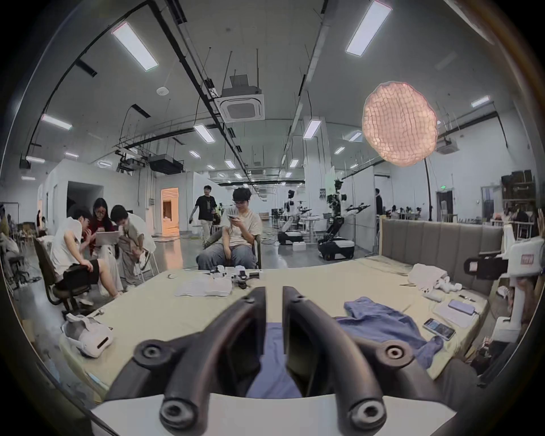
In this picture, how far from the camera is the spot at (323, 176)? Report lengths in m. 6.24 meters, roughly.
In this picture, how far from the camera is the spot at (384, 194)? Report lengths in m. 8.29 meters, roughly.
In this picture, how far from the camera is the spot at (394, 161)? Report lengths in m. 1.28 meters, roughly.
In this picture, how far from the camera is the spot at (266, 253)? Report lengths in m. 3.73 meters, roughly.
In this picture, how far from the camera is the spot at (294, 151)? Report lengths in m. 7.33 meters, roughly.
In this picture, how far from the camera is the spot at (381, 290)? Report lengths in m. 0.71 meters, roughly.
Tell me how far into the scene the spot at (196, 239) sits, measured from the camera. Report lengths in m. The depth is 5.72 meters.
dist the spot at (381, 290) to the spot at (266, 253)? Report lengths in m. 3.14 meters
